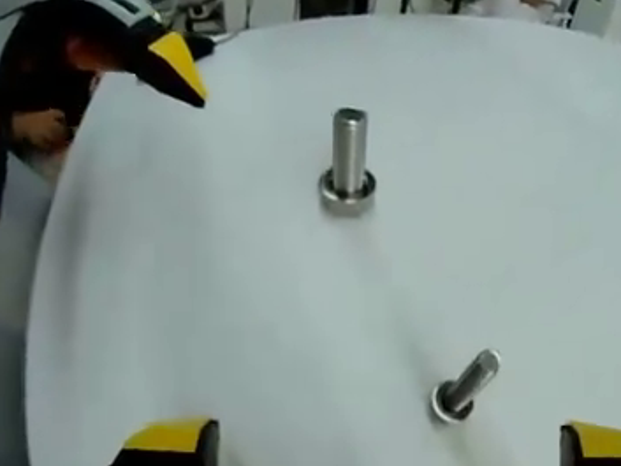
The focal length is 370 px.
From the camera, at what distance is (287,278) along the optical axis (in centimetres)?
20.6

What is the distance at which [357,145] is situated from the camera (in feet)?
0.661

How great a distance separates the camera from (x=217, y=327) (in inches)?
7.43

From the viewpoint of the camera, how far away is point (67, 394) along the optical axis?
164mm

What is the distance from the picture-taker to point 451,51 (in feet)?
1.413

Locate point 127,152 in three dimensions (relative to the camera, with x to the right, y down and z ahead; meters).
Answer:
(-0.169, -0.075, 0.308)

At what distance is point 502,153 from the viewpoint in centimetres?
27.6

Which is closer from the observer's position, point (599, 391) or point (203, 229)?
point (599, 391)

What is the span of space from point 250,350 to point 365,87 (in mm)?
282

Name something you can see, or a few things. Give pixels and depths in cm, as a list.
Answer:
- small upright bolt [467,385]: 12.3 cm
- worktop [590,220]: 22.2 cm
- large upright bolt [349,160]: 20.8 cm

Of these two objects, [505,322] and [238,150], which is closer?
[505,322]

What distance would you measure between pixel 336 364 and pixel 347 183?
0.105 meters

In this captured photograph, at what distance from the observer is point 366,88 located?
35.0cm

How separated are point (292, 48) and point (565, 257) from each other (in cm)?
39.5

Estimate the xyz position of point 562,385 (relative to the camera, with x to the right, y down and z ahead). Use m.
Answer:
(0.127, 0.078, 0.148)

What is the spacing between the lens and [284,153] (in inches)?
11.13

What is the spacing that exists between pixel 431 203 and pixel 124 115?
331 millimetres

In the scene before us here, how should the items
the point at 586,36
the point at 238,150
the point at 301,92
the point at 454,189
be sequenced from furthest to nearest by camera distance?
the point at 586,36, the point at 301,92, the point at 238,150, the point at 454,189
